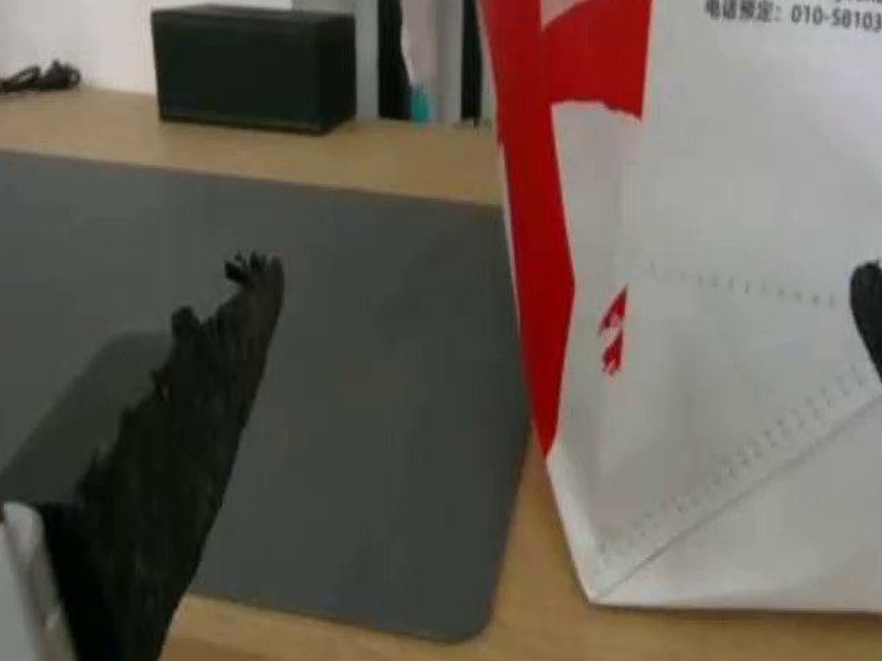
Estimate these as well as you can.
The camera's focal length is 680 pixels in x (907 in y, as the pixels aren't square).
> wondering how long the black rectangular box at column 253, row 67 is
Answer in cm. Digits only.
22.6
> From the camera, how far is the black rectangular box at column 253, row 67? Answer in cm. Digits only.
76.8
